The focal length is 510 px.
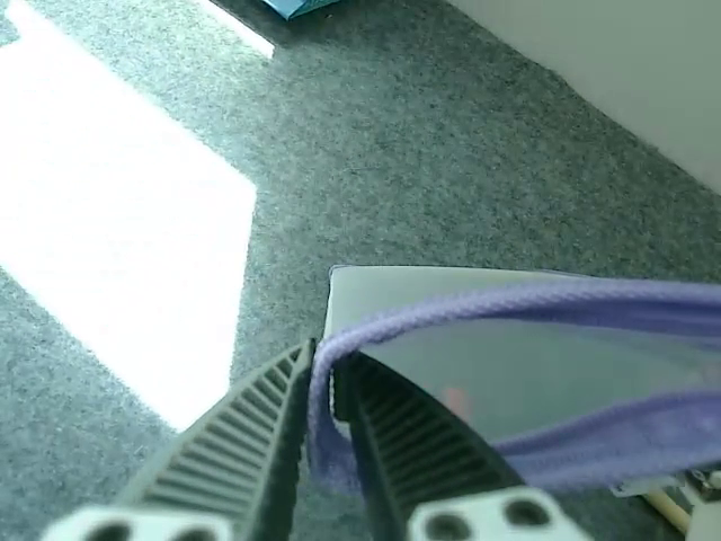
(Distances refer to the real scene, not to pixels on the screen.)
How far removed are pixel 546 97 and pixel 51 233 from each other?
0.39 metres

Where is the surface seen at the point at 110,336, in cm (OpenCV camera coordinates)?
(-12.5, 3.2, 25.8)

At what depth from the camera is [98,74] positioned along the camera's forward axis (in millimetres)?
331

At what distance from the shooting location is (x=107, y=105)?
0.32 metres

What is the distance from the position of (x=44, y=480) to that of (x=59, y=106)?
0.714 feet

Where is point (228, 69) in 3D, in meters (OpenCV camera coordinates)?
(-0.092, -0.144, 0.362)

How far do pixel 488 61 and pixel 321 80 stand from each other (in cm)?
15.8

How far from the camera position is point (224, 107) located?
0.34 meters

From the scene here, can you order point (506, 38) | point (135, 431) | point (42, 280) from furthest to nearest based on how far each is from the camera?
1. point (506, 38)
2. point (42, 280)
3. point (135, 431)

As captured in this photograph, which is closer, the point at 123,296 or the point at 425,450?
the point at 425,450

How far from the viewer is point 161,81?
341 millimetres

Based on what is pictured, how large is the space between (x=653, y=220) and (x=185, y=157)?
13.93 inches

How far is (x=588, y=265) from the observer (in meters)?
0.36

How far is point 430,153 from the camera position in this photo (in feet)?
1.23

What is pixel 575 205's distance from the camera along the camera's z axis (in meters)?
0.39

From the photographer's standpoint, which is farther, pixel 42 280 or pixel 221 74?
pixel 221 74

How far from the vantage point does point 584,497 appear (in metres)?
0.28

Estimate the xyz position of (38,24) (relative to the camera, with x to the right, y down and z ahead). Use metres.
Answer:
(-0.214, -0.166, 0.339)

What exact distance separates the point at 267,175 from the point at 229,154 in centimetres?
2.8

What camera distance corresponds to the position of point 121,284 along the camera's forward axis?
271 millimetres

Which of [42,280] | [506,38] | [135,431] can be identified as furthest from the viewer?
[506,38]

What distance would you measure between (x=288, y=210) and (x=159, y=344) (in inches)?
4.40
